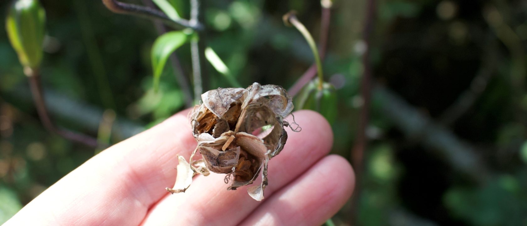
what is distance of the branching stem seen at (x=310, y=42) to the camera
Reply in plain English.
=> Depth: 0.237 metres.
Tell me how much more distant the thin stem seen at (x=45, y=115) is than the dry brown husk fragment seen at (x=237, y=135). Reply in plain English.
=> It's 0.066 metres deeper.
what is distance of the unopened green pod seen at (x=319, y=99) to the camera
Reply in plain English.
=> Approximately 0.241 metres.
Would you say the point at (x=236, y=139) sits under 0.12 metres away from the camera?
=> No.
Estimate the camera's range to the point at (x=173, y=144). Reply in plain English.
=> Roughly 0.240 metres from the viewpoint.
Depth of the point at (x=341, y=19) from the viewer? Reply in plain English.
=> About 0.364 metres.
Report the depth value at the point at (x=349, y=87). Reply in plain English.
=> That's 0.348 metres.
